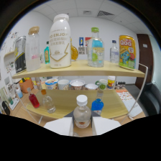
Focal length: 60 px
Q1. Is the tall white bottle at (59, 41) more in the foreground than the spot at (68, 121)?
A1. nope

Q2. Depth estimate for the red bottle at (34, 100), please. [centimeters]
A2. around 19.6 centimeters

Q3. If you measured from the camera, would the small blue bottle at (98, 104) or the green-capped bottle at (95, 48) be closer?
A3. the green-capped bottle

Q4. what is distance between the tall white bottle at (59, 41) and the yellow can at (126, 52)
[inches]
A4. around 6.1 inches

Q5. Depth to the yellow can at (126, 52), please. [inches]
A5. around 4.2 inches

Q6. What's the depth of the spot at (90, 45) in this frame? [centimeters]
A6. around 11.5 centimeters

